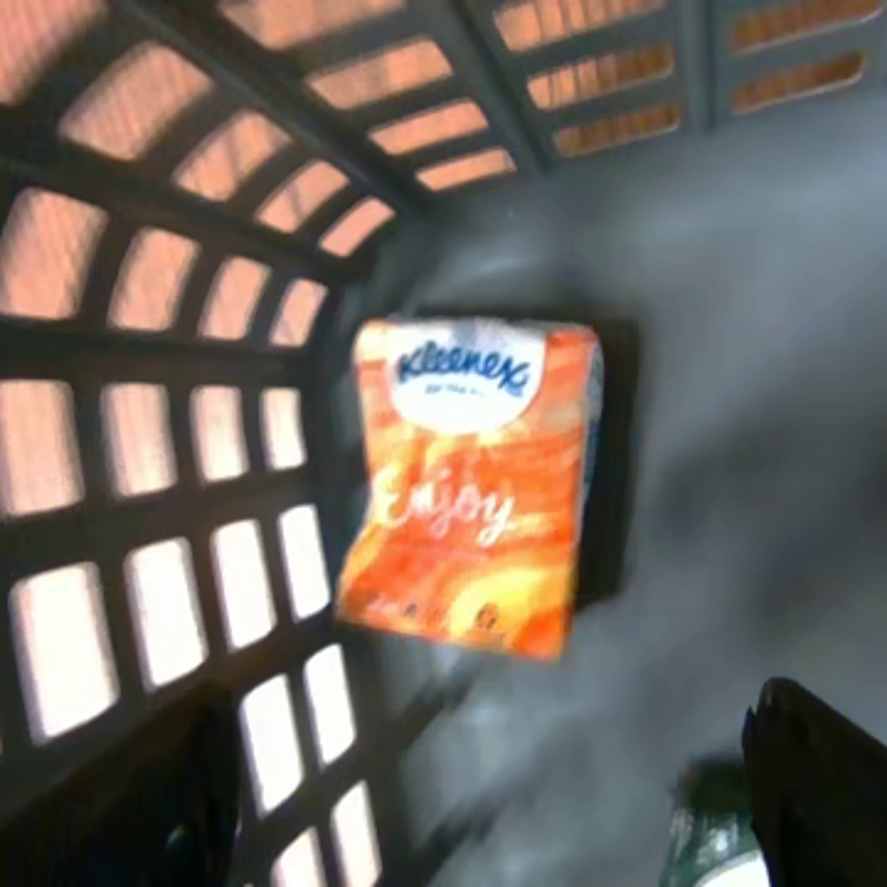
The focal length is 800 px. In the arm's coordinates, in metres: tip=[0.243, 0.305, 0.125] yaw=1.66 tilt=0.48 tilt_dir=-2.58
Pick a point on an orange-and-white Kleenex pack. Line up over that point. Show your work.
Orange-and-white Kleenex pack: at (476, 385)
Going straight down, the gripper lands at: (566, 591)
Gap right in the picture ≈ -0.019 m
Gap up in the picture ≈ 0.045 m
Picture right, in the arm's axes = (cos(yaw), sin(yaw)) = (cos(1.66), sin(1.66)) = (-0.089, 0.996)
Picture up, in the arm's axes = (-sin(yaw), cos(yaw)) = (-0.996, -0.089)
Move = gap right × picture right + gap up × picture up = -0.019 × (-0.089, 0.996) + 0.045 × (-0.996, -0.089) = (-0.043, -0.023) m
Goal = tip + move = (0.243, 0.305) + (-0.043, -0.023) = (0.200, 0.282) m
Distance to move = √((-0.043)² + (-0.023)²) = 0.049 m
Lined up before the move (within 0.02 m)? 0.049 ≥ 0.02, so no
